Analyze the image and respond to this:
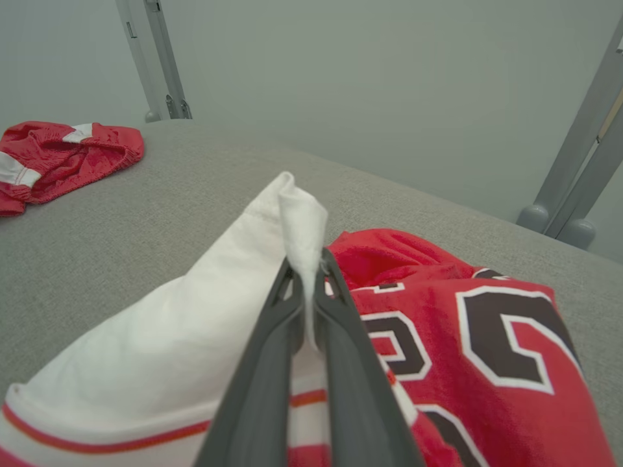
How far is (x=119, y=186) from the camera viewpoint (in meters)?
0.342

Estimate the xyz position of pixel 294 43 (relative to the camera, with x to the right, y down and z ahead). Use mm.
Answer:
(-33, -383, 637)

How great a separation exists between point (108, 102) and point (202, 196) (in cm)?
67.0

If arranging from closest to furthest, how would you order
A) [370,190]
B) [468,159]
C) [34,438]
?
[34,438]
[370,190]
[468,159]

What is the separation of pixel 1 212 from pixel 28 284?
0.412ft

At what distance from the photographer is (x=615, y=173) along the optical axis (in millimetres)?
434

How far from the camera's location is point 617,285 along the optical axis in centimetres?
23.6

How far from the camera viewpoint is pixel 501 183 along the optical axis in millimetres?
534

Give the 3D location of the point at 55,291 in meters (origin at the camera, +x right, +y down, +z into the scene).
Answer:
(-0.193, 0.044, 0.230)

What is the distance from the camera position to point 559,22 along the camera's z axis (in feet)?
1.279

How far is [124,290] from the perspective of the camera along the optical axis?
22.8cm

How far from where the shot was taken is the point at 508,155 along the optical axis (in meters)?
0.506

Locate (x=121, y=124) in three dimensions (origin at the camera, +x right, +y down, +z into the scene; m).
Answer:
(-0.503, -0.290, 0.816)

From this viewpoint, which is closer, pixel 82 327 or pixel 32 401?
pixel 32 401

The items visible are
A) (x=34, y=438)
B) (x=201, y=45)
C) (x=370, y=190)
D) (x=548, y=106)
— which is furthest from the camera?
(x=201, y=45)

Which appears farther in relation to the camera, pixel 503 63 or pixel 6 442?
pixel 503 63

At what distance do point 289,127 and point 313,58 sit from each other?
17.4 centimetres

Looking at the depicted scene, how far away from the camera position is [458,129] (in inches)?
20.93

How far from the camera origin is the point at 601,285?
0.770ft

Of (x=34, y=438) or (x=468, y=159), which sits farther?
(x=468, y=159)

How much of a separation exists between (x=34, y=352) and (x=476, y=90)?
23.45 inches

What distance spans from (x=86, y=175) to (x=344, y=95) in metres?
0.471

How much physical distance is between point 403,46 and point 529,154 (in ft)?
0.843
